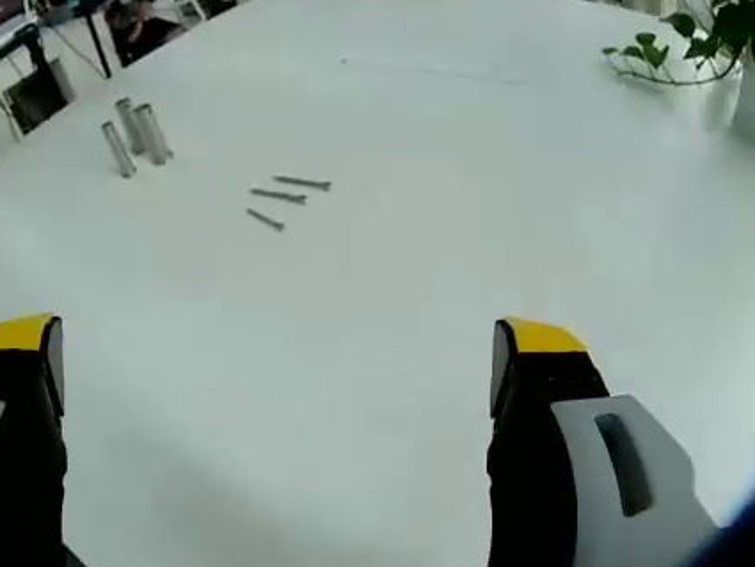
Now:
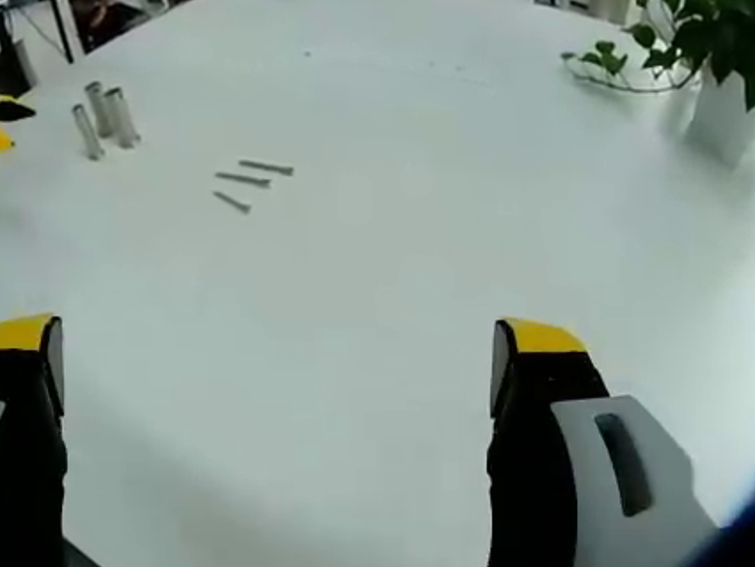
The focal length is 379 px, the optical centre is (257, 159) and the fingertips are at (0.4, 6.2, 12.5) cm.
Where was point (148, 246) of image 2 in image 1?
[178, 263]
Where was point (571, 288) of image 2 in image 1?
[607, 292]
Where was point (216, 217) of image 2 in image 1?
[249, 234]
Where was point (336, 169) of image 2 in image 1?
[371, 181]
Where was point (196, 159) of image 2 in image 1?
[229, 174]
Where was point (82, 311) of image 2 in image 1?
[108, 322]
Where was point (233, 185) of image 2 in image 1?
[268, 202]
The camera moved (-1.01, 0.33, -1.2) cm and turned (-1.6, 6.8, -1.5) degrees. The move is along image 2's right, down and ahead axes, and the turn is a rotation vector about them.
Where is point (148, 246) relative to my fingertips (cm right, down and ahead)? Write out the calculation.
Match in image 1: (178, 263)
Lens distortion: small
With the camera's turn undone = (178, 263) rotated by (1.6, -6.8, 1.5) degrees = (128, 252)
Parallax in x = 128 − 148 = -20 px
Pixels from centre = 128 − 257 = -129 px
Depth = (focal length × move right − pixels from centre × move ahead) / parallax = (379 × (-1.01) − (-129) × (-1.2)) / (-20) = (-382.79 − 154.8) / (-20) = -537.59 / (-20) = 26.9 cm
Right of the camera ≈ -8.1 cm
Down from the camera ≈ 6.5 cm
Offset = (right, down, depth) − fingertips = (-8.1, 6.5, 26.9) − (0.4, 6.2, 12.5) = (-8.5, 0.3, 14.4) cm
Is that point where the fingertips would close? no
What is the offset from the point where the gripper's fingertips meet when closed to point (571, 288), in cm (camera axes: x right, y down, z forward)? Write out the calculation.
Match in image 1: (607, 292)
Lens distortion: too large to triangulate
Depth by eye ≈ 18.3 cm
Right of the camera ≈ 21.7 cm
Down from the camera ≈ 8.9 cm
Offset = (right, down, depth) − fingertips = (21.7, 8.9, 18.3) − (0.4, 6.2, 12.5) = (21.3, 2.7, 5.8) cm
Is that point where the fingertips would close? no
